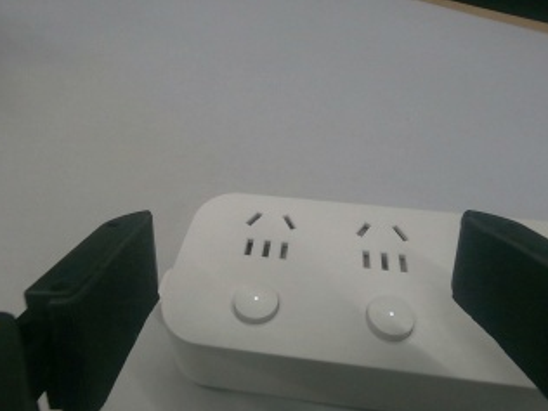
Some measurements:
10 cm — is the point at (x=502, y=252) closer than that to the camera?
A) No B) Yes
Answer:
B
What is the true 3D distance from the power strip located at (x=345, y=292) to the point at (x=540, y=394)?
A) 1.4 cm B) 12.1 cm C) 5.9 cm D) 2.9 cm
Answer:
C
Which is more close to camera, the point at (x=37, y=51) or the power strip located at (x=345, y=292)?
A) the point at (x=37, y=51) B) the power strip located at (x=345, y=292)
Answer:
B
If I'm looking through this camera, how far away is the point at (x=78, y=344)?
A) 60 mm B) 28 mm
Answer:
A
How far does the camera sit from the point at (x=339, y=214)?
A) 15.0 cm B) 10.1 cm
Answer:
A
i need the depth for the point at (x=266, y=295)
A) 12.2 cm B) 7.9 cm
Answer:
A
